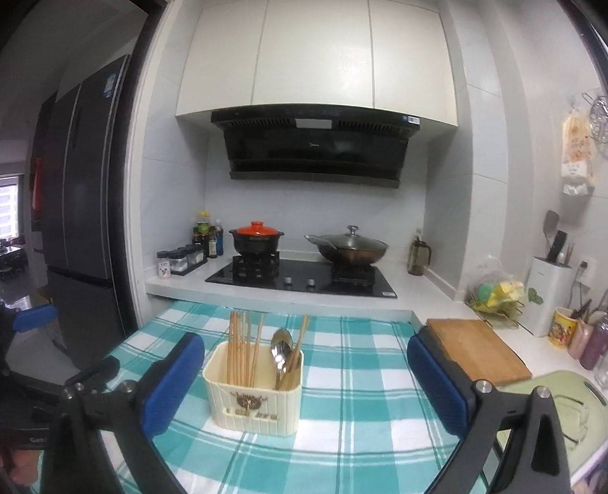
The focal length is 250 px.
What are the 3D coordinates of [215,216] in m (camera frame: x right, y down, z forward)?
(-0.510, -0.182, 1.353)

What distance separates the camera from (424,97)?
79.6 centimetres

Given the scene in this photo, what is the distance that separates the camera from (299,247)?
1.350 m

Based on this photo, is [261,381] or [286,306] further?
[286,306]

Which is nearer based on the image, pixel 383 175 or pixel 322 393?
pixel 322 393

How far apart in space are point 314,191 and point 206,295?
770 millimetres

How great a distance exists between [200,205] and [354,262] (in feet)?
2.955

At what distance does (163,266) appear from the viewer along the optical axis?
883 mm

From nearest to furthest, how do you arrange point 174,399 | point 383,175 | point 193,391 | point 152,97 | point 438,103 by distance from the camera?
1. point 174,399
2. point 193,391
3. point 152,97
4. point 438,103
5. point 383,175

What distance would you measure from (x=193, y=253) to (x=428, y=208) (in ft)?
3.936

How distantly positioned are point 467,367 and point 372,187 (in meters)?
1.024

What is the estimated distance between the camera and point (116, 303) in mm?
807

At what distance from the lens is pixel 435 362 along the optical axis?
0.276 ft

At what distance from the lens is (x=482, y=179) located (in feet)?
2.382

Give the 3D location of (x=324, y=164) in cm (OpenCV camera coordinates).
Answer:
(9.9, -39.8, 113.5)

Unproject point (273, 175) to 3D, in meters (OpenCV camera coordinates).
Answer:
(-0.164, -0.385, 1.286)

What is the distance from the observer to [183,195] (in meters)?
1.098

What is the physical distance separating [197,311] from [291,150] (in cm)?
80.7

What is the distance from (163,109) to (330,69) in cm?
71.4

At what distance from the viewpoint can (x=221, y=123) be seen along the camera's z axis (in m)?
0.937

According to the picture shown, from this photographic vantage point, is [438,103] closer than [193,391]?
No

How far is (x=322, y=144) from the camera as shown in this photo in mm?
1066

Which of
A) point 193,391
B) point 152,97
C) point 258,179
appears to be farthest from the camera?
point 258,179
